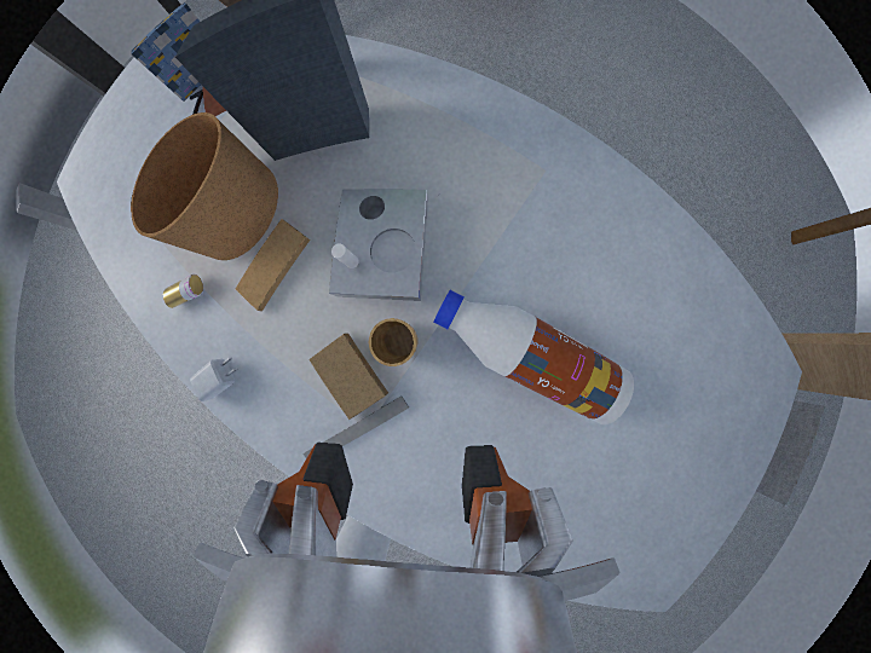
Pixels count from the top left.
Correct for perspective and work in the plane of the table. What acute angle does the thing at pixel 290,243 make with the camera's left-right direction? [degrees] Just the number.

53

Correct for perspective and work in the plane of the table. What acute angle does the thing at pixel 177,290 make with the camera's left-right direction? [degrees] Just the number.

14

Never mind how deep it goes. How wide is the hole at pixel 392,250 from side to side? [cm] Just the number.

3.9

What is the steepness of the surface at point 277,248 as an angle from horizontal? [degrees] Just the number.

0

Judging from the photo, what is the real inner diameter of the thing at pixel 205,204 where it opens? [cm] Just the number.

11.7

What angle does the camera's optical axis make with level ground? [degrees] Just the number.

89

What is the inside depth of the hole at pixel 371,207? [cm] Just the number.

2.4

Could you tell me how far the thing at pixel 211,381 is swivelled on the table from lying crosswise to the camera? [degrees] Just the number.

31

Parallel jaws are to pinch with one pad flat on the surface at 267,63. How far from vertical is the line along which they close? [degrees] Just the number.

90

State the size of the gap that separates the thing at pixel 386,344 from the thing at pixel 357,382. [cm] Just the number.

1.9

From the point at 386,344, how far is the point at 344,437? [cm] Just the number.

10.0

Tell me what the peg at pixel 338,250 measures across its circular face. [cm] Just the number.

1.1

